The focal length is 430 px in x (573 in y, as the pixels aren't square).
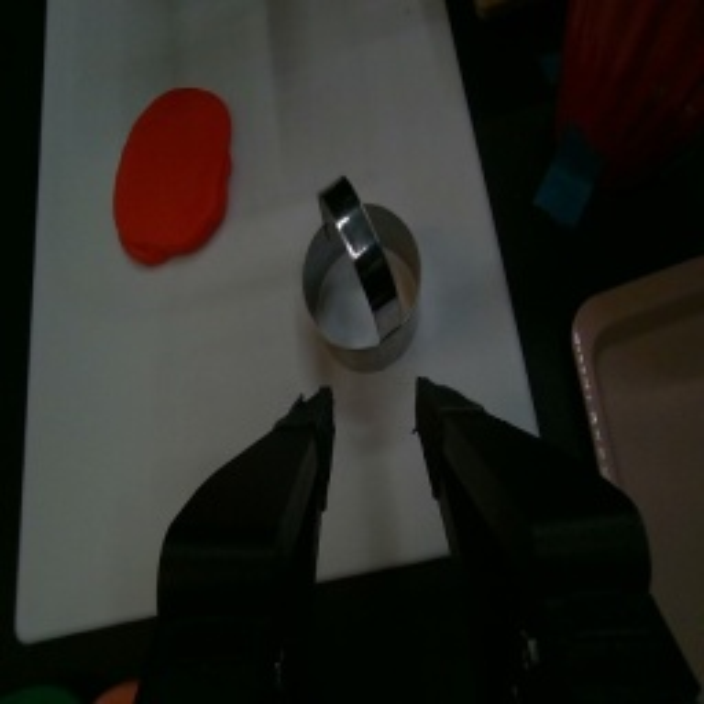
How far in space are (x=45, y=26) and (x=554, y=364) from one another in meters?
0.383

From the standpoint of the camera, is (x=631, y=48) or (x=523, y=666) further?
(x=631, y=48)

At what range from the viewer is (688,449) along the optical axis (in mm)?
207

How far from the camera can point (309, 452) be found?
10.1 centimetres

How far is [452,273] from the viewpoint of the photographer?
0.748 ft

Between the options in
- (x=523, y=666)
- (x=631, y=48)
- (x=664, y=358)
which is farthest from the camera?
(x=664, y=358)

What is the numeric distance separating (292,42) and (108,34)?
0.445 ft

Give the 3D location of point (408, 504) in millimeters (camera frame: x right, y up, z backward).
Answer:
(28, -55, -207)

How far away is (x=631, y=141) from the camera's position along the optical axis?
0.668 feet

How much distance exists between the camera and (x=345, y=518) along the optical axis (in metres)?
0.209

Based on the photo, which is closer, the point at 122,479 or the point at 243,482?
the point at 243,482

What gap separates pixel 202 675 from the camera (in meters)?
0.065

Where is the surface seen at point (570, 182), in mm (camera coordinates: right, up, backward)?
(125, 72, -241)

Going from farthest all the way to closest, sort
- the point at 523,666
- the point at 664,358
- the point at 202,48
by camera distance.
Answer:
the point at 202,48, the point at 664,358, the point at 523,666

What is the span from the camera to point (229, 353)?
233mm

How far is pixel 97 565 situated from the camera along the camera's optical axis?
21.8 cm

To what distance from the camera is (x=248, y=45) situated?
27.9cm

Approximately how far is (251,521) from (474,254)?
0.185m

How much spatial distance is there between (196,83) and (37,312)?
144 mm

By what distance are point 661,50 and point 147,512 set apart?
0.898 feet

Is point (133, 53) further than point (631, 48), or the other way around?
point (133, 53)

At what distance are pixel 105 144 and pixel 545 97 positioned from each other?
0.907 feet

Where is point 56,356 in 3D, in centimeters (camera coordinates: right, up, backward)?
(-17.0, -0.1, -24.7)
